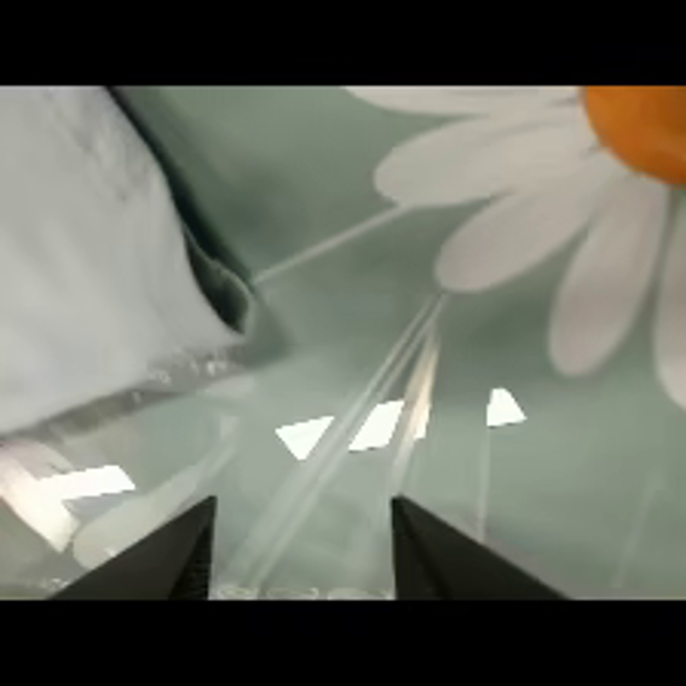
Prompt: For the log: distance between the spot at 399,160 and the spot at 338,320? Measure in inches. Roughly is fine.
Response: 2

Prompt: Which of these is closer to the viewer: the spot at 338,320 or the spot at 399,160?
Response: spot at 399,160

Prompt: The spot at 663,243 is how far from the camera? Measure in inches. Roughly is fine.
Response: 5

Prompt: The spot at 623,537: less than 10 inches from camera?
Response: Yes.

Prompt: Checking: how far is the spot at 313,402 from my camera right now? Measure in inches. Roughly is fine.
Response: 8

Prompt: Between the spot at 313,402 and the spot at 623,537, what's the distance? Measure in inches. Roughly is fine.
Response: 4

